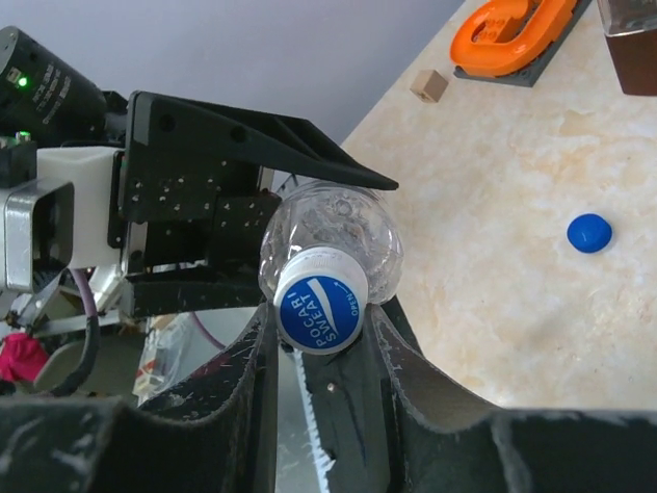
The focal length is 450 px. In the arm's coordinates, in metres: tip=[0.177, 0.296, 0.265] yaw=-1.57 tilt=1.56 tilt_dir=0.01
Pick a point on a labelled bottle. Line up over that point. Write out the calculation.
Labelled bottle: at (332, 252)
Spot straight below the gripper: (325, 314)
Gap right in the image ~ 0.009 m
Gap up in the image ~ 0.018 m
Image right, in the arm's axes = (cos(yaw), sin(yaw)) = (cos(-1.57), sin(-1.57)) = (0.001, -1.000)
Image up, in the arm's axes = (-sin(yaw), cos(yaw)) = (1.000, 0.001)
Move = gap right * image right + gap up * image up = 0.009 * (0.001, -1.000) + 0.018 * (1.000, 0.001) = (0.018, -0.009) m
New position = tip + move = (0.177, 0.296) + (0.018, -0.009) = (0.195, 0.287) m
Distance to move = sqrt(0.018**2 + (-0.009)**2) = 0.02012 m
Lined up already (within 0.02 m)? 0.02012 >= 0.02, so no
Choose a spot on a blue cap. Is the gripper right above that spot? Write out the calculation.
Blue cap: at (588, 233)
Spot straight below the gripper: (325, 314)
Gap right in the image ~ 0.048 m
Gap up in the image ~ 0.152 m
Image right, in the arm's axes = (cos(yaw), sin(yaw)) = (cos(-1.57), sin(-1.57)) = (0.001, -1.000)
Image up, in the arm's axes = (-sin(yaw), cos(yaw)) = (1.000, 0.001)
Move = gap right * image right + gap up * image up = 0.048 * (0.001, -1.000) + 0.152 * (1.000, 0.001) = (0.152, -0.048) m
New position = tip + move = (0.177, 0.296) + (0.152, -0.048) = (0.329, 0.248) m
Distance to move = sqrt(0.152**2 + (-0.048)**2) = 0.159 m
Lined up (within 0.02 m)? 0.159 >= 0.02, so no
